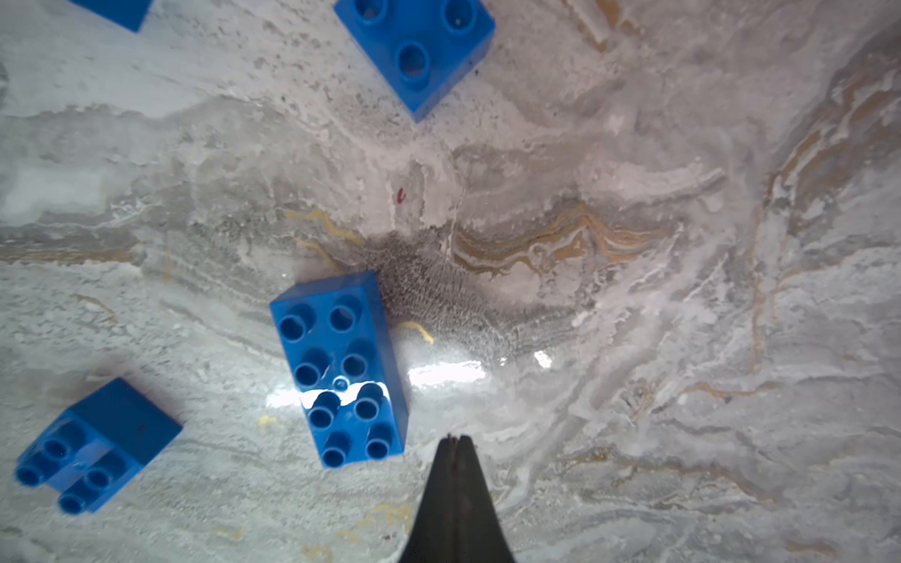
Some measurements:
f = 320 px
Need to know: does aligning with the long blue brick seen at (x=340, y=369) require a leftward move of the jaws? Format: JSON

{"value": true}

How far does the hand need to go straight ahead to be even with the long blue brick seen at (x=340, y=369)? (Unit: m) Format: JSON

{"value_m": 0.020}

